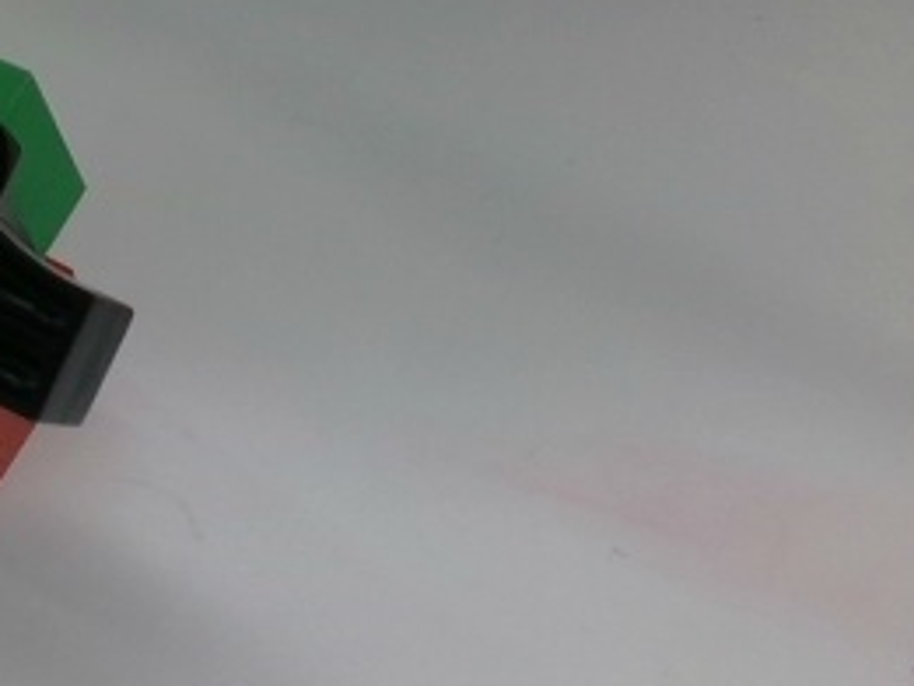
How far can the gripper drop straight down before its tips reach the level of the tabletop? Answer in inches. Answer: 11.4 in
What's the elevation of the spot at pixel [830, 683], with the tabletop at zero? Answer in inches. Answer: 0.0 in
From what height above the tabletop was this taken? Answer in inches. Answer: 16.1 in
